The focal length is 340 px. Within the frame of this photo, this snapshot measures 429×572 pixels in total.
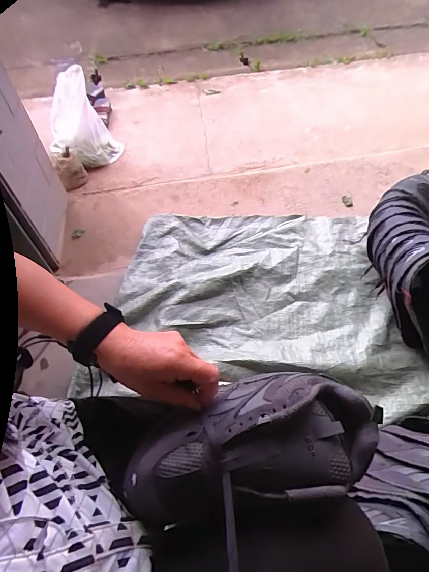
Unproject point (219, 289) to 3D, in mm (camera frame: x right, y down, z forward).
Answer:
(13, 10, 915)

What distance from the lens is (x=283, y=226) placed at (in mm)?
1065

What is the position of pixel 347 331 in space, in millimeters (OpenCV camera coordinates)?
(337, 115, 867)

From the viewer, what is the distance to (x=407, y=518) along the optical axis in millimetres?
546

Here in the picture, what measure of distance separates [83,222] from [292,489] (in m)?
0.99

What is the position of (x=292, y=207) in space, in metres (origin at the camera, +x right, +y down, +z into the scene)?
(0.261, -0.265, 1.149)

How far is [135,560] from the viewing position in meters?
0.32

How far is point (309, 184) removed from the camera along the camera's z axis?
1.21 meters

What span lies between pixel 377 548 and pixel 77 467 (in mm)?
290

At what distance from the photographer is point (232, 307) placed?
0.91 meters

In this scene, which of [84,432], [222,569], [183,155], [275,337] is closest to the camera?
[222,569]

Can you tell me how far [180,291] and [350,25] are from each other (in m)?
2.41

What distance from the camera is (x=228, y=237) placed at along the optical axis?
3.454ft

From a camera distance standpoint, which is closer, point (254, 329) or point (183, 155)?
point (254, 329)

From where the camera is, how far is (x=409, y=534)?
20.68 inches

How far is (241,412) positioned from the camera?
1.115 ft

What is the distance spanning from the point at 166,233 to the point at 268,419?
0.79 metres

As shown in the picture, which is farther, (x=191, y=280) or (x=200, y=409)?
(x=191, y=280)

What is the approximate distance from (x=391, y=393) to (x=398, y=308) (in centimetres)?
19.6

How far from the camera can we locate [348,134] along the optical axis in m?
1.46

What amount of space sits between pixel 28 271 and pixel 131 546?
29.7 cm

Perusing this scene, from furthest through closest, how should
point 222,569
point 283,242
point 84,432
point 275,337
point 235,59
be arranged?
point 235,59 → point 283,242 → point 275,337 → point 84,432 → point 222,569

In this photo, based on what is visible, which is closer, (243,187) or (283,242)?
(283,242)
